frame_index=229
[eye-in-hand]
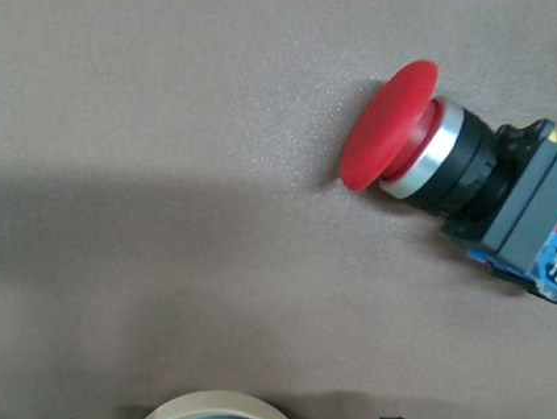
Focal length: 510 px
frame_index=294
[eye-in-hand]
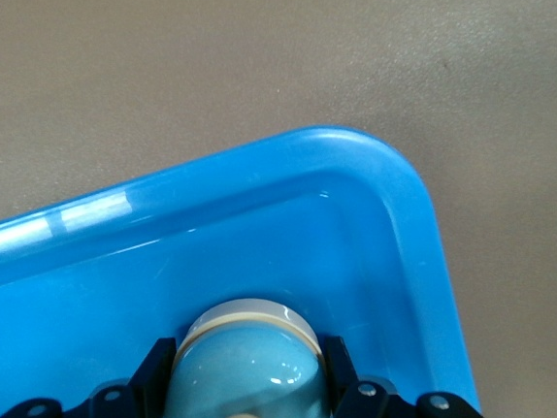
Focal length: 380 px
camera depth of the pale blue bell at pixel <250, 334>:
12.8 cm
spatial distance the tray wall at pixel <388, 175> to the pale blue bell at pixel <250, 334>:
7.0 cm
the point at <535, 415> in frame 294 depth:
16.5 cm
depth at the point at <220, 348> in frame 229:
15.8 cm
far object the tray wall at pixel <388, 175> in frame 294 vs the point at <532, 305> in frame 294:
the point at <532, 305> in frame 294
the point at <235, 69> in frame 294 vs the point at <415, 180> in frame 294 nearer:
the point at <415, 180> in frame 294
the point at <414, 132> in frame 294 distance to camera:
14.8 cm
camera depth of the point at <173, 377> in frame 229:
15.8 cm
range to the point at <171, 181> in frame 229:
15.4 cm
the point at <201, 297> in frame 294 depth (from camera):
15.6 cm
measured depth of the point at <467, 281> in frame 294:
15.6 cm
